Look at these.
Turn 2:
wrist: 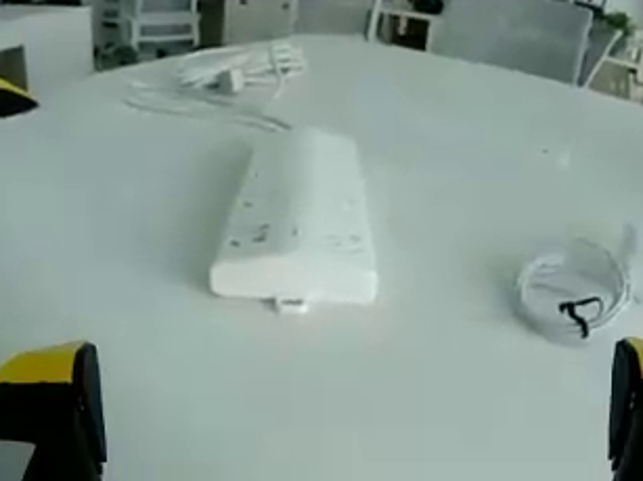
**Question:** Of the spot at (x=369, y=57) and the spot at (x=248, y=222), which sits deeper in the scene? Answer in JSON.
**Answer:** {"result": "spot at (x=369, y=57)"}

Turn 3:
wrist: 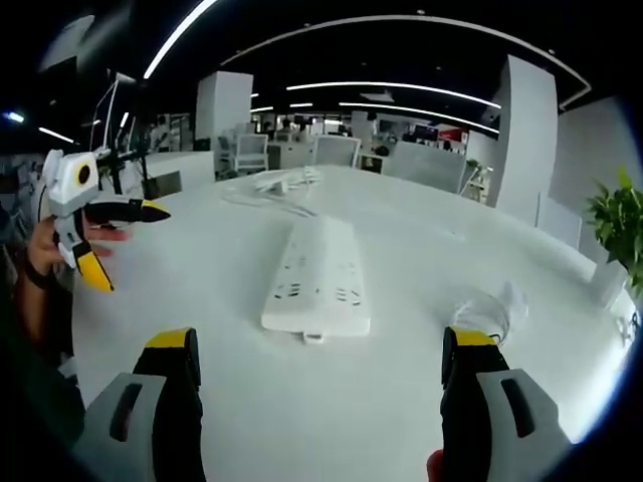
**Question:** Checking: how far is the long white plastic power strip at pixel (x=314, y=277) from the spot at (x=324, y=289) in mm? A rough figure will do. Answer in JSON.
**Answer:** {"result_mm": 19}

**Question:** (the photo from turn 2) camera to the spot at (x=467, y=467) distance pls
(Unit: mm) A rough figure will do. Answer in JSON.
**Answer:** {"result_mm": 164}

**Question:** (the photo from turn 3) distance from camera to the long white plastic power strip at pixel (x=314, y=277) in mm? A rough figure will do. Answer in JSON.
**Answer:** {"result_mm": 194}

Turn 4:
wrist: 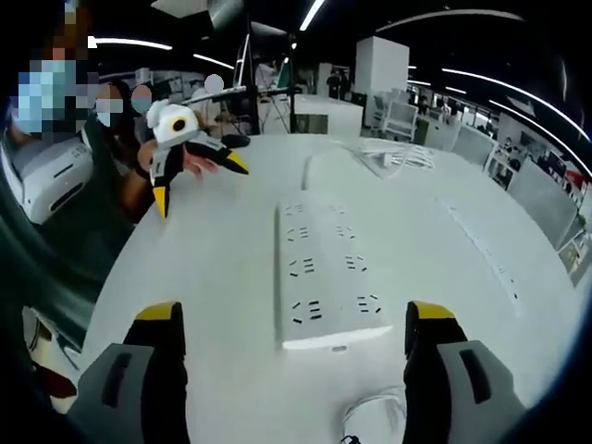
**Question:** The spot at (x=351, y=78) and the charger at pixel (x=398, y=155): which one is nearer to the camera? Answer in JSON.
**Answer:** {"result": "charger at pixel (x=398, y=155)"}

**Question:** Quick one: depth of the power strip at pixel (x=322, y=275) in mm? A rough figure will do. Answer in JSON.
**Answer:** {"result_mm": 168}

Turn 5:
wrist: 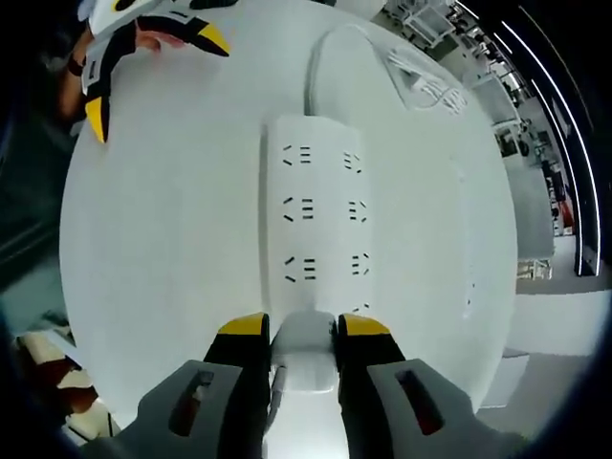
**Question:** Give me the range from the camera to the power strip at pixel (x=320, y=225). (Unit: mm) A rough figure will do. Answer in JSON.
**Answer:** {"result_mm": 157}

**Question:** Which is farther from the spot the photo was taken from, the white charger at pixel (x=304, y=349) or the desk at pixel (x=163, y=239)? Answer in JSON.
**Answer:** {"result": "desk"}

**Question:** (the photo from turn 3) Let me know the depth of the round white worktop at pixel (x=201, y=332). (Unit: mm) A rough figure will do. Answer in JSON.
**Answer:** {"result_mm": 156}

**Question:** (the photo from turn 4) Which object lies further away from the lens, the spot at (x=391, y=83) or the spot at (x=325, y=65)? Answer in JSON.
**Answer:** {"result": "spot at (x=325, y=65)"}

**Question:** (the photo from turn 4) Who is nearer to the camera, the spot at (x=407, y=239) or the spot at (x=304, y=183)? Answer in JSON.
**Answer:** {"result": "spot at (x=407, y=239)"}

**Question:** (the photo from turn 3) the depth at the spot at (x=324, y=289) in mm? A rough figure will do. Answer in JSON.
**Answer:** {"result_mm": 179}

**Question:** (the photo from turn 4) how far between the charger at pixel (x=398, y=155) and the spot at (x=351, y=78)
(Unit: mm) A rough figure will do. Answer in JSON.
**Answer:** {"result_mm": 5169}

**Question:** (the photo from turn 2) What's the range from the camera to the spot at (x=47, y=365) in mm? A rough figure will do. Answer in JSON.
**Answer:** {"result_mm": 92}

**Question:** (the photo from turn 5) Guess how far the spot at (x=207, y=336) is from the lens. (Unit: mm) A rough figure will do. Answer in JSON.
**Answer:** {"result_mm": 147}

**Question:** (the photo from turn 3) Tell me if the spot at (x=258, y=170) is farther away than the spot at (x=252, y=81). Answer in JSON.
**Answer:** {"result": false}

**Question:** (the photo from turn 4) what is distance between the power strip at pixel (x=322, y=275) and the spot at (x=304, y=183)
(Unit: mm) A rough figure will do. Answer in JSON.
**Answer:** {"result_mm": 230}

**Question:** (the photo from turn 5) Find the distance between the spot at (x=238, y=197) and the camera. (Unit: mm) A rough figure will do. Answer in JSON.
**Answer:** {"result_mm": 171}

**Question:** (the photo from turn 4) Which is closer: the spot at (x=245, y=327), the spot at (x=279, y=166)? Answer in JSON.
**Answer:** {"result": "spot at (x=245, y=327)"}

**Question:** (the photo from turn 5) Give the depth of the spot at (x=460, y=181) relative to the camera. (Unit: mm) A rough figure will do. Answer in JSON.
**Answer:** {"result_mm": 300}

